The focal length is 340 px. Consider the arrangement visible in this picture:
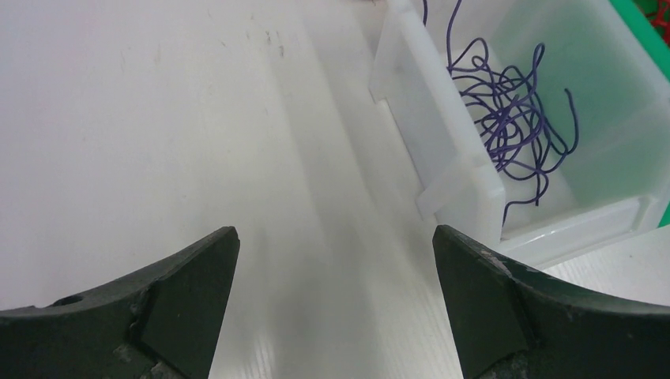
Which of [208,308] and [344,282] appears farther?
[344,282]

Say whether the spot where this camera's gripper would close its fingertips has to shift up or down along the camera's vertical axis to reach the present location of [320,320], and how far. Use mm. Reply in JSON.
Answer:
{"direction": "down", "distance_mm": 55}

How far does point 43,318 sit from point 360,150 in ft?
0.642

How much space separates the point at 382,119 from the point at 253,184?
0.329 feet

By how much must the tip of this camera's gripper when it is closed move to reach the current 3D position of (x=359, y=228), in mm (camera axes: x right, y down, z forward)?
(14, 5, 65)

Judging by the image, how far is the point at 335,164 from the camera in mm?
228

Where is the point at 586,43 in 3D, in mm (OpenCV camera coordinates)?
(141, -84, 194)

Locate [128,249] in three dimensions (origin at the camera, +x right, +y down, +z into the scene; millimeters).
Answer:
(-125, 35, 199)

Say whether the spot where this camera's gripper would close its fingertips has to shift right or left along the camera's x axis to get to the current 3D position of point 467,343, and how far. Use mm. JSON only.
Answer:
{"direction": "right", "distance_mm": 44}

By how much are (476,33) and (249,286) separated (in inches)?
9.19

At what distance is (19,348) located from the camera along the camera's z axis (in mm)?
48

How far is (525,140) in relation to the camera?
210 mm

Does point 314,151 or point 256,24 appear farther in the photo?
point 256,24

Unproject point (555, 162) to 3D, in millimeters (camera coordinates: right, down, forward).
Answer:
(146, -19, 231)

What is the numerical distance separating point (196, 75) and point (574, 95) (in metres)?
0.253

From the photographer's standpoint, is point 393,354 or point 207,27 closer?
point 393,354

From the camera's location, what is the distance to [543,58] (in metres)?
0.222

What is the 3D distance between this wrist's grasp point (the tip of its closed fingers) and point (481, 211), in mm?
65

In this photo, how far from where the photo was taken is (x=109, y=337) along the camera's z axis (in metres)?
0.066

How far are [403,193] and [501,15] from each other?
14.2 cm

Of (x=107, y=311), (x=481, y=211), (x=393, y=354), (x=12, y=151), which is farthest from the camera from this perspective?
(x=12, y=151)

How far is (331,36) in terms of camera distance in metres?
0.266

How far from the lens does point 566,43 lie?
0.205 meters

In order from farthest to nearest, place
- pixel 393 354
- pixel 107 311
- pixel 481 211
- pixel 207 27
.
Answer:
pixel 207 27, pixel 393 354, pixel 481 211, pixel 107 311

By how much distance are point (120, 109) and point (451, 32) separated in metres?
0.236

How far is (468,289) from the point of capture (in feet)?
0.364

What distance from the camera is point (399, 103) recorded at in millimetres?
220
